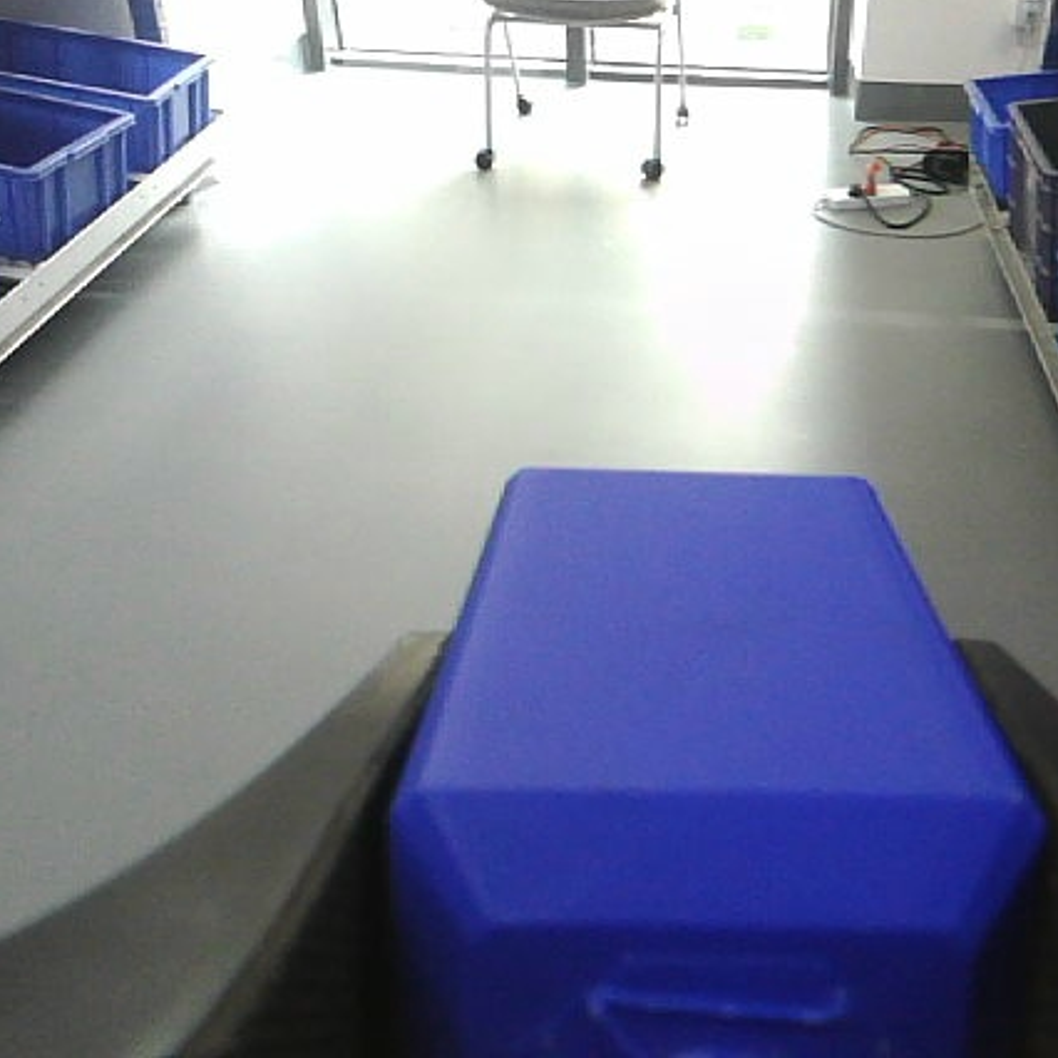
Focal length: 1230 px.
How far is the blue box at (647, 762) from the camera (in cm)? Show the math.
True size ≈ 4.5 cm
Opposite edges: (408, 761), (1014, 765)
Size in pixels = √((1014 − 408)² + (765 − 761)²) = 606 px
Depth = focal length × true size / size in pixels = 1230 × 4.5 / 606 = 9.1 cm
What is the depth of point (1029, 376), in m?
2.216
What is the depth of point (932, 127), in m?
3.485
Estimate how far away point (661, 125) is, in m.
3.322
